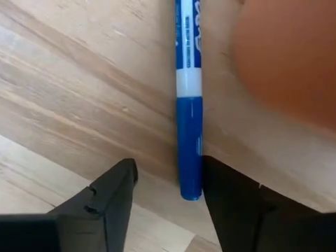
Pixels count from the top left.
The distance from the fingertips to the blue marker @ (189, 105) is 33 mm.
